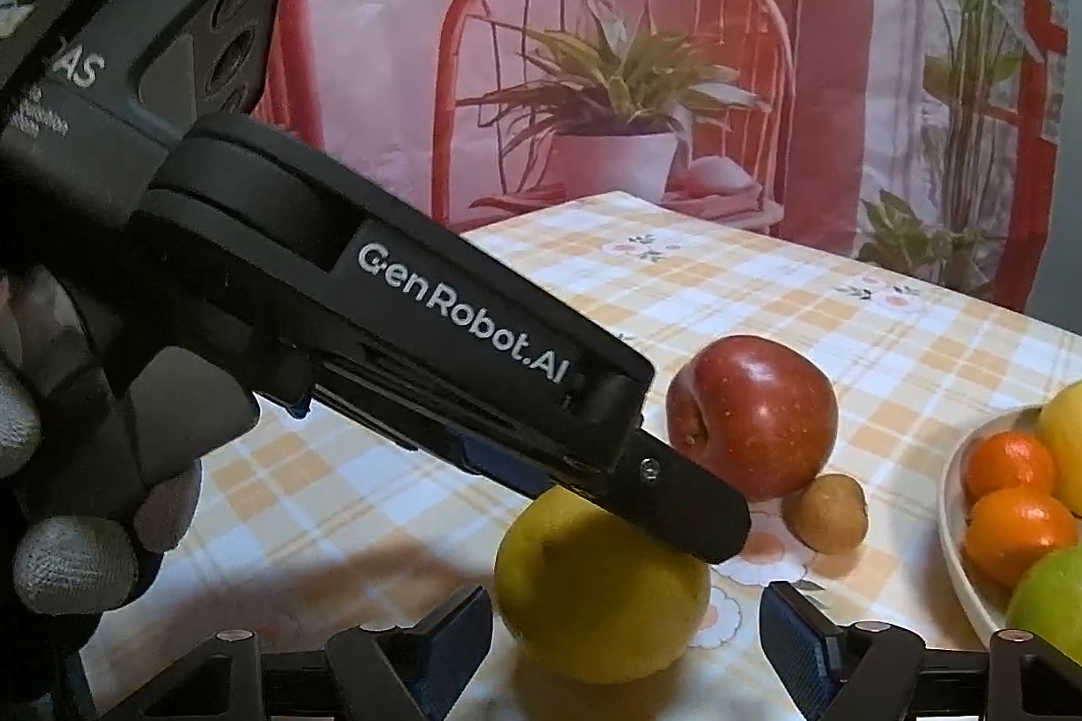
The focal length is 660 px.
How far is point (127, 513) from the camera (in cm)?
10.3
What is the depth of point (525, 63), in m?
0.59
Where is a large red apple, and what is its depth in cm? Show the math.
Location: (751, 408)
Edge pixels: (684, 365), (826, 462)
Apparent size = sqrt((826 - 684)**2 + (462 - 365)**2) = 172 px
Real size ~ 6.0 cm
Distance = focal length * real size / apparent size = 660 * 6.0 / 172 = 23.0 cm
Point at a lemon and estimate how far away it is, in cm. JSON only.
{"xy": [590, 594], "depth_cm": 14.5}
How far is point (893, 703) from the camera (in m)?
0.07
